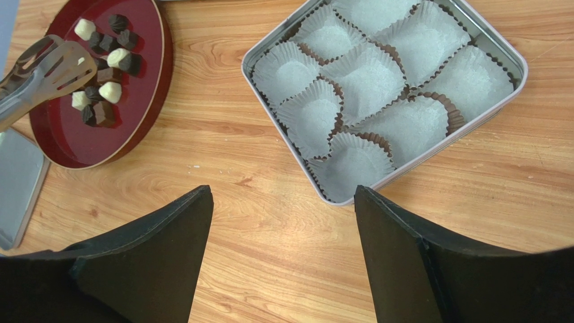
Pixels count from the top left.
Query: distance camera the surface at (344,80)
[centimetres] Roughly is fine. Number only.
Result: 29
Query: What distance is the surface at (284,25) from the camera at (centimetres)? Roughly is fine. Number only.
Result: 29
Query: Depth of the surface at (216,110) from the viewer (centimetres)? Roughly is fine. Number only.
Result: 37
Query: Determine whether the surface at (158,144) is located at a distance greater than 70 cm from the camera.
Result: no
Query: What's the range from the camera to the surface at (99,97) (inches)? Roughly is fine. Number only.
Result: 17
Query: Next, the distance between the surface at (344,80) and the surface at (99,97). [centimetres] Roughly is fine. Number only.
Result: 38
